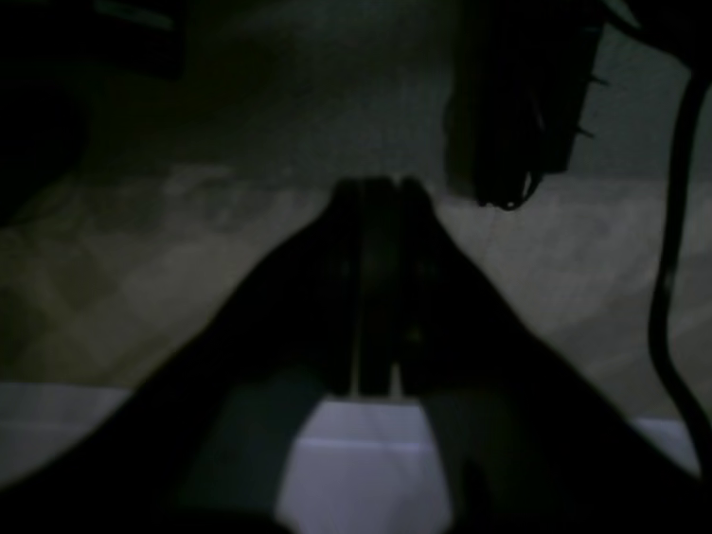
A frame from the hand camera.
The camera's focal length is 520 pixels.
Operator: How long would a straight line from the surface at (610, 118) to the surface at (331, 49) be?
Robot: The distance from the surface at (610, 118) to the surface at (331, 49) is 39.5 cm.
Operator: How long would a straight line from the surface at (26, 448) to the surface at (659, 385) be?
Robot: The distance from the surface at (26, 448) to the surface at (659, 385) is 135.4 cm.
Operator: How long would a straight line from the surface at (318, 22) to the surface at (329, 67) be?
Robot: The distance from the surface at (318, 22) to the surface at (329, 67) is 5.7 cm.
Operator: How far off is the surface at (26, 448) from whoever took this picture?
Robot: The camera sees the surface at (26, 448) at a depth of 113.0 cm.
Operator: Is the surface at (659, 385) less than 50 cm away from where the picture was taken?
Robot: no
